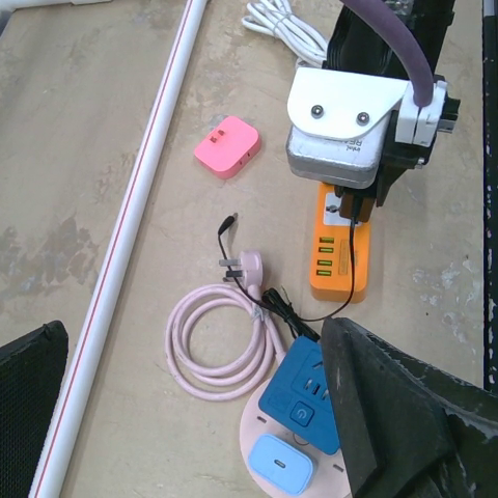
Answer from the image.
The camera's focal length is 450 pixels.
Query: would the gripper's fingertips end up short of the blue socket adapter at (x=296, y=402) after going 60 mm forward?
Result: No.
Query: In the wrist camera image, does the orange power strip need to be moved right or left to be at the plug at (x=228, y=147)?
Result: left
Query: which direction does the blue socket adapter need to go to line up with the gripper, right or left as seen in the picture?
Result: left
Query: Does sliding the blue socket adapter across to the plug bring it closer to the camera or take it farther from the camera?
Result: farther
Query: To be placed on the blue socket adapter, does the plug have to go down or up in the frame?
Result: down
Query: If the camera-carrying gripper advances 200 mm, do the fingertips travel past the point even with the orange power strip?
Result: Yes.
